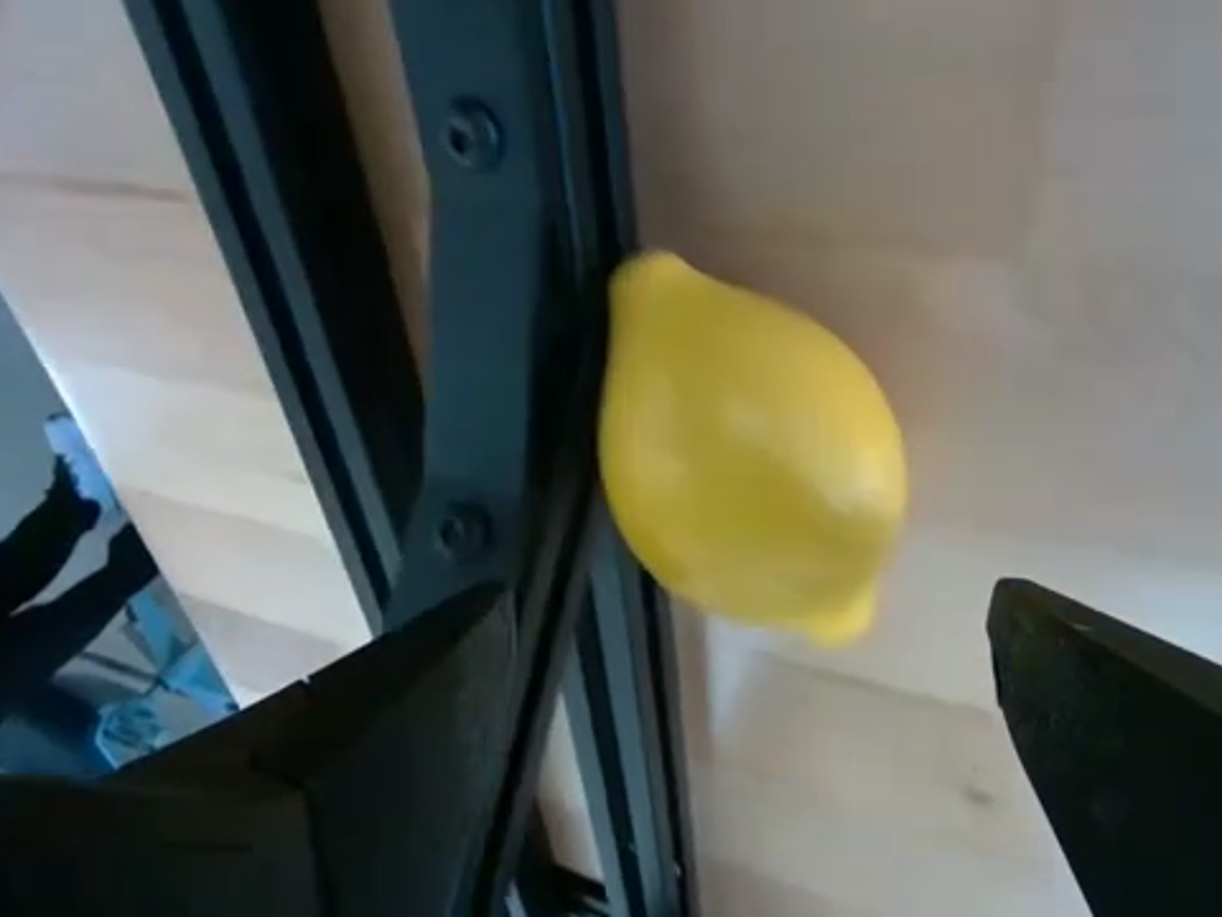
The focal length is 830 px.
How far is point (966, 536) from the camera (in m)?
0.142
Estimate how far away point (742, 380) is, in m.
0.104
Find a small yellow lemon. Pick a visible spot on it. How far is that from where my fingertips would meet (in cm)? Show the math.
Where the fingertips would meet: pixel (730, 610), depth ~ 11.0 cm
Small yellow lemon: pixel (752, 480), depth ~ 10.4 cm
Forward = object depth - fingertip depth = 10.4 - 11.0 = -0.6 cm
Right of the fingertips ~ 0.2 cm
Down from the fingertips ~ -1.7 cm
Straight-line distance = sqrt(forward**2 + right**2 + down**2) = sqrt((-0.6)**2 + 0.2**2 + (-1.7)**2) = 1.8 cm
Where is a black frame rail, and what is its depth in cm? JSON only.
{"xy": [500, 383], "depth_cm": 10.6}
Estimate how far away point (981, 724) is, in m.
0.166
